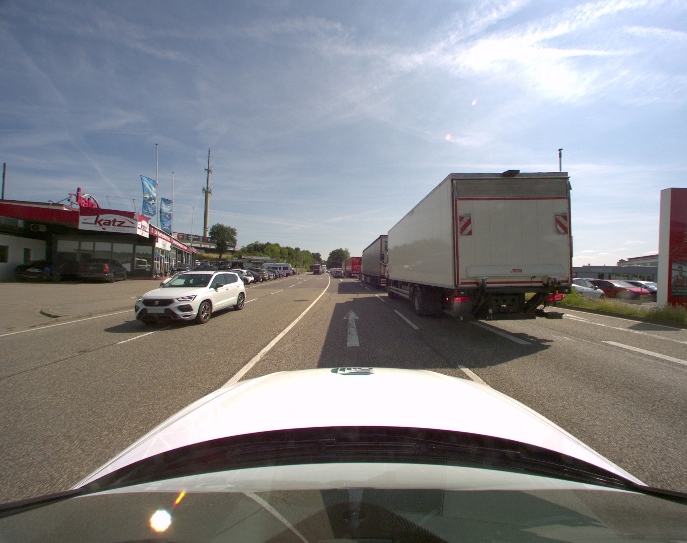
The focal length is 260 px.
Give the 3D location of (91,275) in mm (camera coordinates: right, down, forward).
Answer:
(-17789, 348, 17807)

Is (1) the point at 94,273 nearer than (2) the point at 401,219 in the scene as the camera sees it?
No

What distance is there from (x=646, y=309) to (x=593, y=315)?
136 centimetres

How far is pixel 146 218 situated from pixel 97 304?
1442 cm

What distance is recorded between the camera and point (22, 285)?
14.7 metres

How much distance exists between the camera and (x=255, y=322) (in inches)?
303

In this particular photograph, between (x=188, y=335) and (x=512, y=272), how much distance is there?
7574 mm

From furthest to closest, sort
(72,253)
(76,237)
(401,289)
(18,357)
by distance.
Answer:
(72,253), (76,237), (401,289), (18,357)

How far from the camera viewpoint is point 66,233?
20650 millimetres

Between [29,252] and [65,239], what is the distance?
232cm

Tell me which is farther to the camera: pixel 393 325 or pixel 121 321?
pixel 121 321

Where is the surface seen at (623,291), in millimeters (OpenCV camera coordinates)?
(20787, 1625, 19395)

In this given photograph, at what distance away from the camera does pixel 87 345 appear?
18.1 ft

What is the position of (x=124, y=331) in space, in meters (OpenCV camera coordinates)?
(-5.92, 1.60, 6.79)

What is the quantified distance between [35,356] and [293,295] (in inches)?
456

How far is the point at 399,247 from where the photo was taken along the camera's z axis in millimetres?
10944

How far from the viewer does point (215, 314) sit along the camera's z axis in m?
8.44

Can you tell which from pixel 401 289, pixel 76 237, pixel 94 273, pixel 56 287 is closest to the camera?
pixel 401 289

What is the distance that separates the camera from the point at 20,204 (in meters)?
19.4

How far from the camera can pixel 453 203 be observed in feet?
18.3

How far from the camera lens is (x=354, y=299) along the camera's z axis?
1353 cm

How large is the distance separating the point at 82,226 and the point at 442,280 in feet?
92.4
